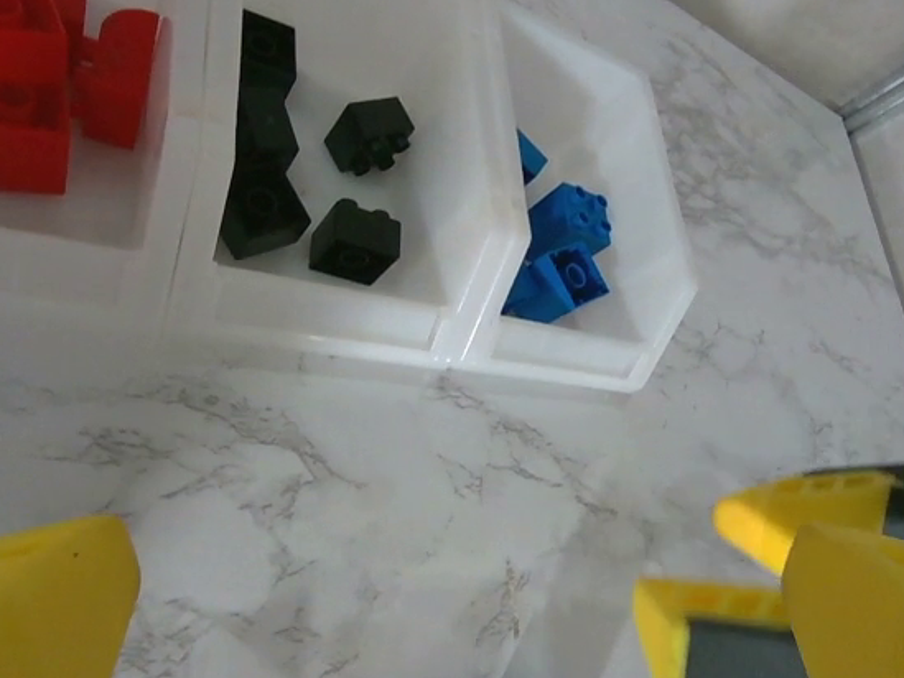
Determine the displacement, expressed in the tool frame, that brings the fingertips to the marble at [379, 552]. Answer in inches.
Left by 1.3 inches, then down by 5.3 inches, then forward by 5.0 inches
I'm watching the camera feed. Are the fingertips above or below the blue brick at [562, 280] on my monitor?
Below
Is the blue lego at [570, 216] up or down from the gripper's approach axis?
Down
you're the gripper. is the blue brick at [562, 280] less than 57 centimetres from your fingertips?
Yes
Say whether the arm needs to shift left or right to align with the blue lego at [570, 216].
Right
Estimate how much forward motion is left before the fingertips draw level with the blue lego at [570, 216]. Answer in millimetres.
279 millimetres
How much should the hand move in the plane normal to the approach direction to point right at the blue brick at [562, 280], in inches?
Right by 2.0 inches, then down by 2.2 inches
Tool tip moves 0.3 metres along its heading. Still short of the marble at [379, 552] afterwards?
No
